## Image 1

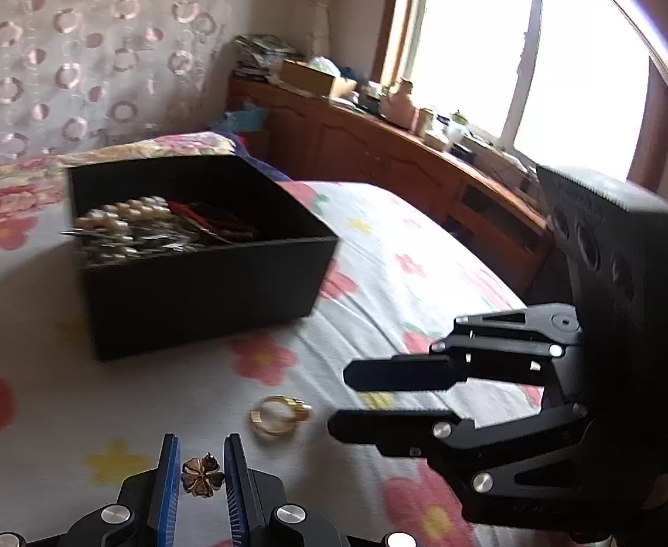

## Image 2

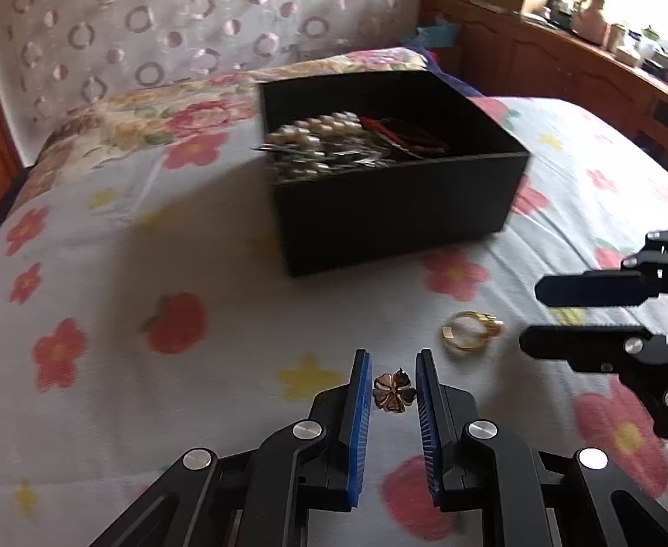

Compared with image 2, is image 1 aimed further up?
yes
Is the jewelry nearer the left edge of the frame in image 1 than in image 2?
yes
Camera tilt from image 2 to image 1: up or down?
up
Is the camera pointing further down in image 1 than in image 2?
no
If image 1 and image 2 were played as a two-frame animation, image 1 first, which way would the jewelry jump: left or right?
right
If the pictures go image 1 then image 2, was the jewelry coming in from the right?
no
